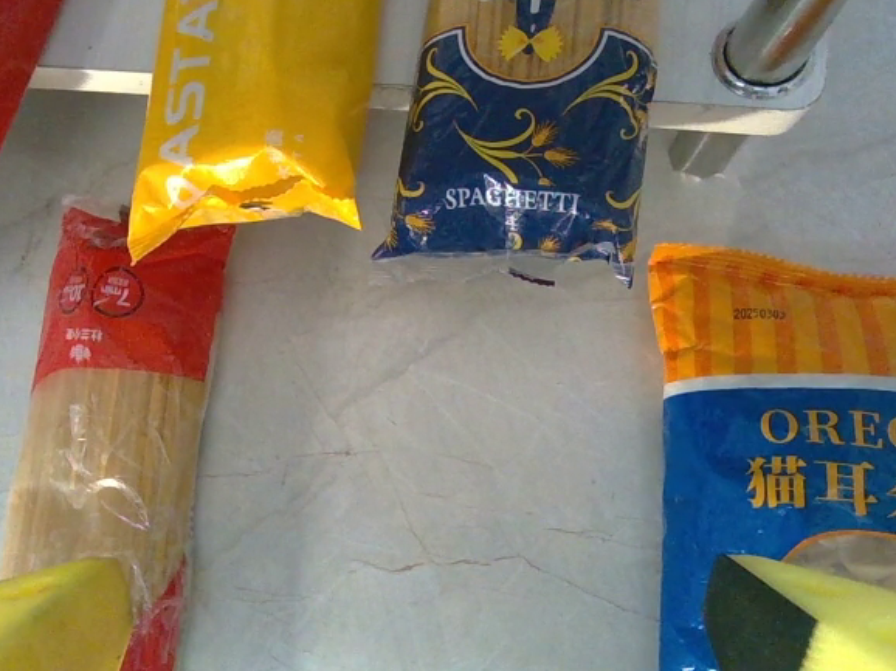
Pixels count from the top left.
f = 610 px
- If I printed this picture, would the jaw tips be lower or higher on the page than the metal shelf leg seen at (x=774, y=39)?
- The jaw tips are lower in the picture.
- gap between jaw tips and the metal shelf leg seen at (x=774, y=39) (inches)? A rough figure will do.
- Straight-line range from the fingertips to the metal shelf leg seen at (x=774, y=39): 7 inches.
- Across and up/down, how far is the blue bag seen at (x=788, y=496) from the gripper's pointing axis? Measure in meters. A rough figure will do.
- To line the gripper up with the blue bag seen at (x=788, y=496) in its own frame, it should move 0.11 meters right and 0.05 meters down.
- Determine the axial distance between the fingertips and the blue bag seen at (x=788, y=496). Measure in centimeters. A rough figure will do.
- In the gripper's forward direction, the gap from the tips to the blue bag seen at (x=788, y=496) measures 8 centimeters.
